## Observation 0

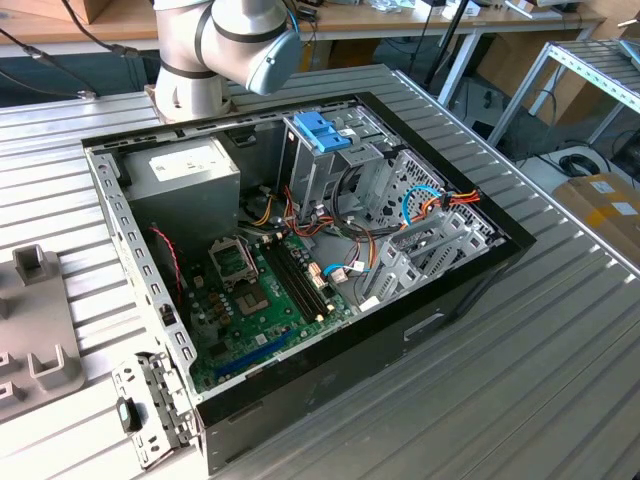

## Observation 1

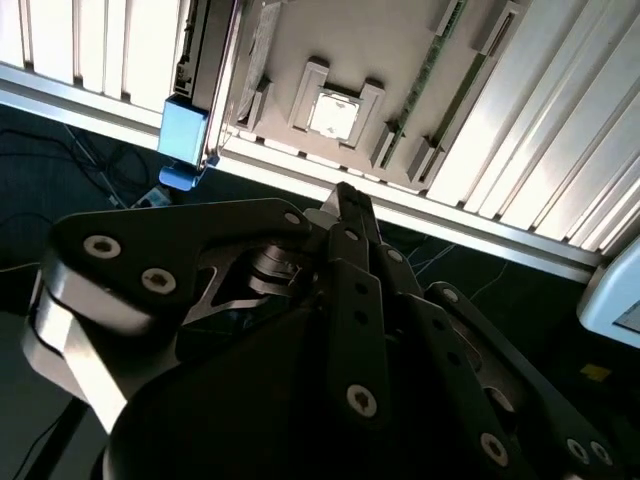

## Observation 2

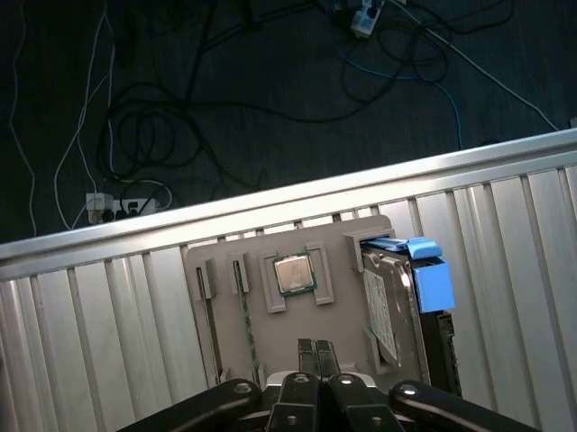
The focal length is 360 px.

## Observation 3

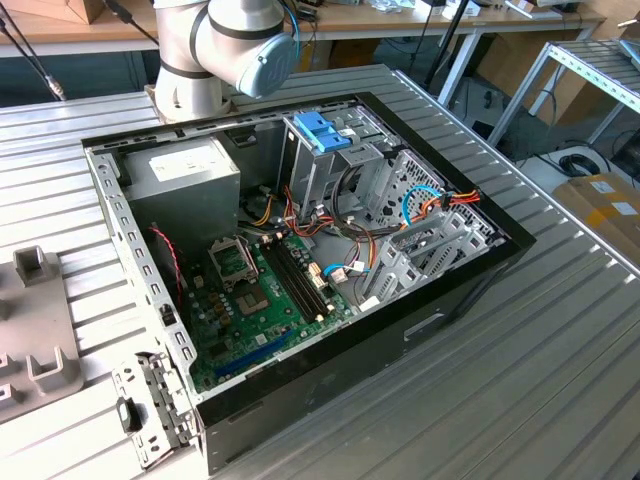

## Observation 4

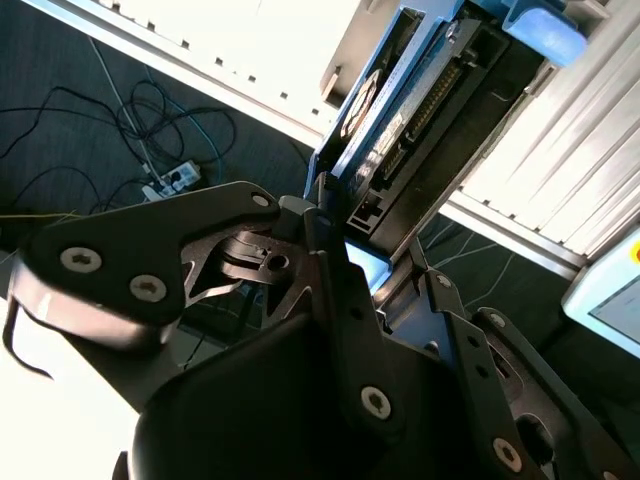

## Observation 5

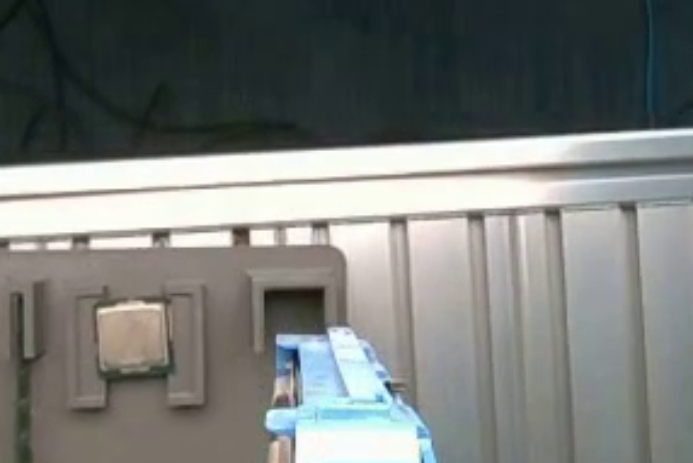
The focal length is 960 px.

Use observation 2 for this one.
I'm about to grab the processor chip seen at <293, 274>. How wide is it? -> For the processor chip seen at <293, 274>, the width is 34 millimetres.
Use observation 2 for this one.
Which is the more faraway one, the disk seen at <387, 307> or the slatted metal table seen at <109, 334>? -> Given the disk seen at <387, 307> and the slatted metal table seen at <109, 334>, the farther one from the lens is the slatted metal table.
